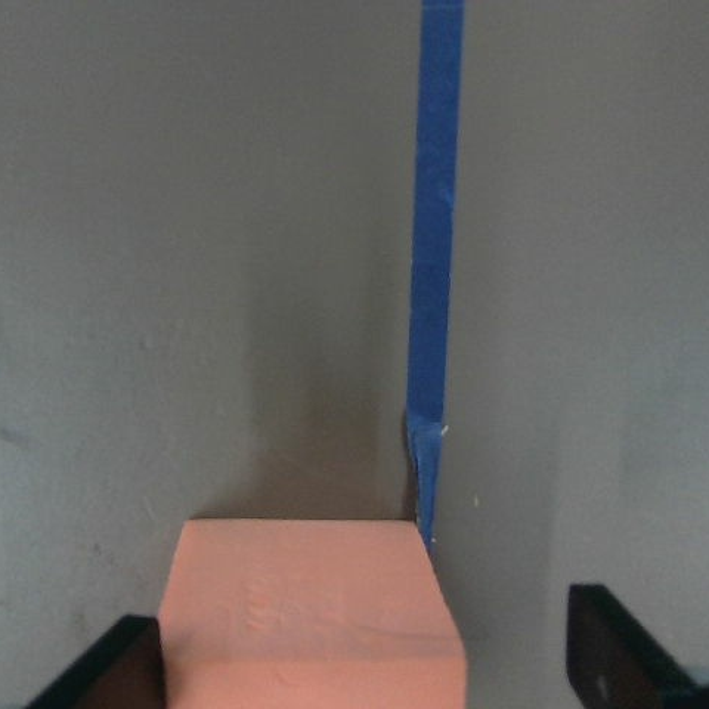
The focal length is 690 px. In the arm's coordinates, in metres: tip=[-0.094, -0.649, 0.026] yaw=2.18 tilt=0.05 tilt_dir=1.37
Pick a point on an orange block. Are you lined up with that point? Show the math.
Orange block: pixel (315, 612)
Going straight down, the gripper lands at: (353, 604)
Gap right in the image ≈ -0.010 m
Gap up in the image ≈ 0.010 m
Image right, in the arm's axes = (cos(yaw), sin(yaw)) = (cos(2.18), sin(2.18)) = (-0.572, 0.820)
Image up, in the arm's axes = (-sin(yaw), cos(yaw)) = (-0.820, -0.572)
Move = gap right · image right + gap up · image up = -0.010 · (-0.572, 0.820) + 0.010 · (-0.820, -0.572) = (-0.002, -0.014) m
Target = tip + move = (-0.094, -0.649) + (-0.002, -0.014) = (-0.096, -0.663) m
Length of the move = √((-0.002)² + (-0.014)²) = 0.014 m
Lined up (within 0.02 m)? 0.014 < 0.02, so yes
